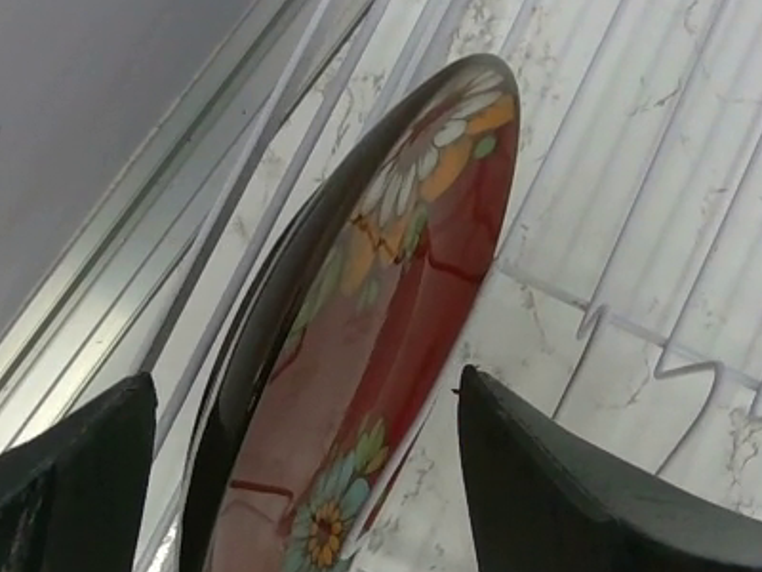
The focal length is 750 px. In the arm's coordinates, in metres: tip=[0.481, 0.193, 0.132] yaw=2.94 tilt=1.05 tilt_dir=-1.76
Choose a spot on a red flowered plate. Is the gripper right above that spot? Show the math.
Red flowered plate: pixel (353, 311)
Going straight down, the gripper lands at: (305, 394)
Gap right in the picture ≈ 0.011 m
Gap up in the picture ≈ 0.020 m
Picture right, in the arm's axes = (cos(yaw), sin(yaw)) = (cos(2.94), sin(2.94)) = (-0.980, 0.200)
Picture up, in the arm's axes = (-sin(yaw), cos(yaw)) = (-0.200, -0.980)
Move = gap right × picture right + gap up × picture up = 0.011 × (-0.980, 0.200) + 0.020 × (-0.200, -0.980) = (-0.015, -0.017) m
Goal = tip + move = (0.481, 0.193) + (-0.015, -0.017) = (0.466, 0.176) m
Distance to move = √((-0.015)² + (-0.017)²) = 0.023 m
Lined up (within 0.02 m)? 0.023 ≥ 0.02, so no
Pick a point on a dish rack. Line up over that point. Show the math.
Dish rack: pixel (692, 2)
Going straight down, the gripper lands at: (305, 394)
Gap right in the picture ≈ 0.140 m
Gap up in the picture ≈ 0.147 m
Picture right, in the arm's axes = (cos(yaw), sin(yaw)) = (cos(2.94), sin(2.94)) = (-0.980, 0.200)
Picture up, in the arm's axes = (-sin(yaw), cos(yaw)) = (-0.200, -0.980)
Move = gap right × picture right + gap up × picture up = 0.140 × (-0.980, 0.200) + 0.147 × (-0.200, -0.980) = (-0.167, -0.116) m
Goal = tip + move = (0.481, 0.193) + (-0.167, -0.116) = (0.314, 0.077) m
Distance to move = √((-0.167)² + (-0.116)²) = 0.203 m
Lined up to begin with (within 0.02 m)? 0.203 ≥ 0.02, so no
